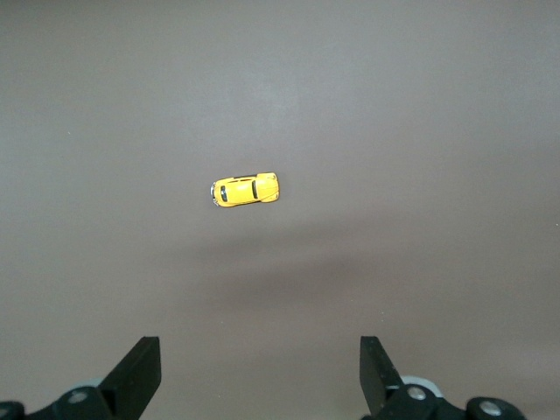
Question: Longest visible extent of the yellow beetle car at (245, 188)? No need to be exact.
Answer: 4 inches

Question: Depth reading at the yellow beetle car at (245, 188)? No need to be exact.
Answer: 21 inches

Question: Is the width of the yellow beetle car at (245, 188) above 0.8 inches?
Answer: yes

